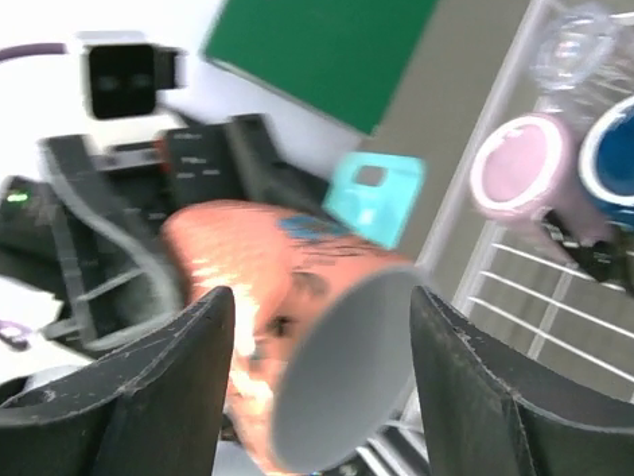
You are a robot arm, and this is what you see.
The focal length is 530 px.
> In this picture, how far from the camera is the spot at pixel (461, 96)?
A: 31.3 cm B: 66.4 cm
B: 66.4 cm
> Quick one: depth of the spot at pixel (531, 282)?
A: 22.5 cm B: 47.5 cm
B: 47.5 cm
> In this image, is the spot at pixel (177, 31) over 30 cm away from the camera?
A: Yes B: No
A: Yes
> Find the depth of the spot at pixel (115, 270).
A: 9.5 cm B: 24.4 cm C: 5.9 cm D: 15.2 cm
B: 24.4 cm
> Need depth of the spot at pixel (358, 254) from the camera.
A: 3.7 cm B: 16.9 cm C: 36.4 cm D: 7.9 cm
B: 16.9 cm
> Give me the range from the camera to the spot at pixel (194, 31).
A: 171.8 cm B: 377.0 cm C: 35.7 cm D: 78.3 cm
D: 78.3 cm
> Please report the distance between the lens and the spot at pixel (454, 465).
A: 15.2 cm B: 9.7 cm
B: 9.7 cm
